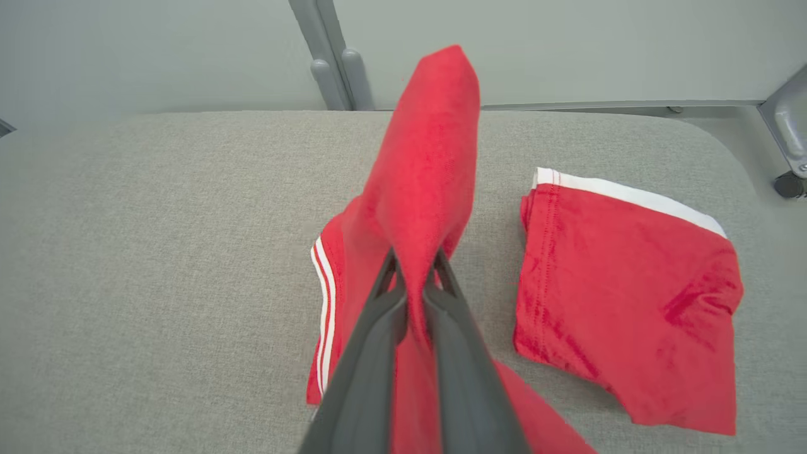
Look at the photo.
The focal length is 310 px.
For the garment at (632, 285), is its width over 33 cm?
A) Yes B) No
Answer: B) No
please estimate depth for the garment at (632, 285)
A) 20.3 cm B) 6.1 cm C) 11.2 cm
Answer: A) 20.3 cm
